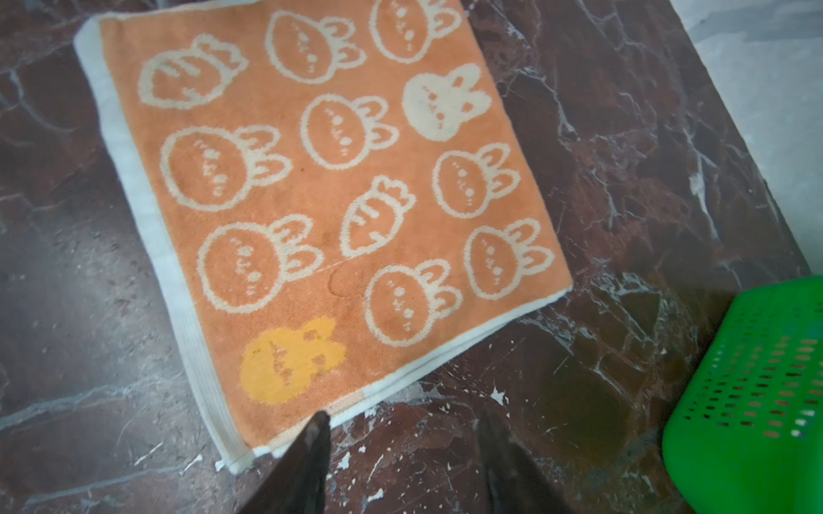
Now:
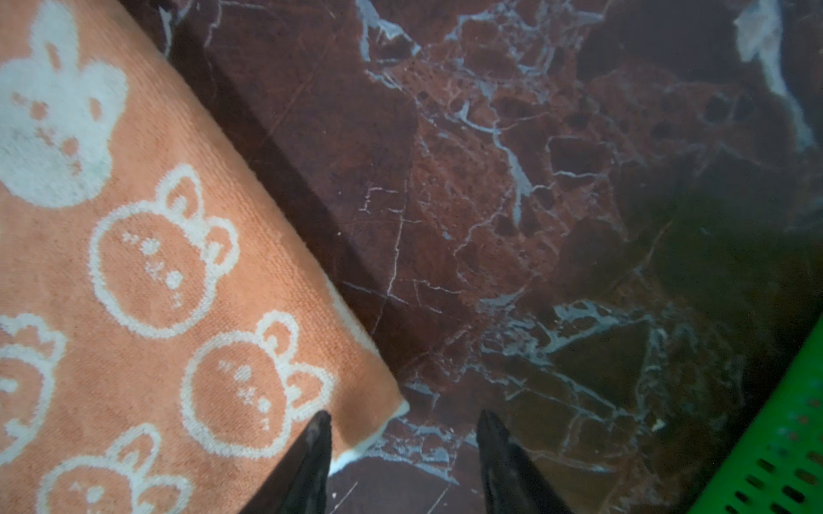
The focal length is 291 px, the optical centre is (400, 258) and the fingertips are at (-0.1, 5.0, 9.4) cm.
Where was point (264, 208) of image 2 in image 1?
[530, 174]
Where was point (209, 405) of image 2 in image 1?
[475, 259]
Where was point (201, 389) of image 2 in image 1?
[473, 249]
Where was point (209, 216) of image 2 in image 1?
[503, 168]
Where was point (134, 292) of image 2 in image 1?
[453, 190]
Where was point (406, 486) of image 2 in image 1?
[549, 347]
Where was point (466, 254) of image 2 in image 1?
[588, 233]
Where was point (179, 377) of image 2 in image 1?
[464, 239]
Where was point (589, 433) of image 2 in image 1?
[634, 346]
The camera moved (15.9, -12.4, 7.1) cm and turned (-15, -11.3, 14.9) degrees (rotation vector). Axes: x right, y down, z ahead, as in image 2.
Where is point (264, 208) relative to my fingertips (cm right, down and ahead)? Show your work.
In image 1: (530, 174)
Lens distortion: small
Corrected for the turn = (530, 174) rotated by (15, 11.3, -14.9) degrees = (587, 16)
Shift in x = 587 - 264 = 323 px
Pixels from centre = 587 - 400 = 187 px
Depth = (focal length · move right - pixels from centre · move ahead) / shift = (291 · 15.9 - 187 · 7.1) / 323 = (4626.9 - 1327.7) / 323 = 3299.2 / 323 = 10.2 cm
Right of the camera = (x - centre x) · depth / focal length = (264 - 400) · 10.2 / 291 = -4.8 cm
Down from the camera = (y - centre y) · depth / focal length = (208 - 258) · 10.2 / 291 = -1.8 cm
From the fingertips = (right, down, depth) - fingertips = (-4.8, -1.8, 10.2) - (-0.1, 5.0, 9.4) = (-4.7, -6.8, 0.8) cm
Between the fingers? no
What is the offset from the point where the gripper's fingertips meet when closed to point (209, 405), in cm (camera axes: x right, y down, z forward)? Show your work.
In image 1: (475, 259)
Lens distortion: small
Corrected for the turn = (475, 259) rotated by (15, 11.3, -14.9) degrees = (532, 149)
Shift in x = 532 - 209 = 323 px
Pixels from centre = 532 - 400 = 132 px
Depth = (focal length · move right - pixels from centre · move ahead) / shift = (291 · 15.9 - 132 · 7.1) / 323 = (4626.9 - 937.2) / 323 = 3689.7 / 323 = 11.4 cm
Right of the camera ≈ -7.5 cm
Down from the camera ≈ 5.4 cm
From the fingertips = (right, down, depth) - fingertips = (-7.5, 5.4, 11.4) - (-0.1, 5.0, 9.4) = (-7.4, 0.4, 2.0) cm
Between the fingers? no
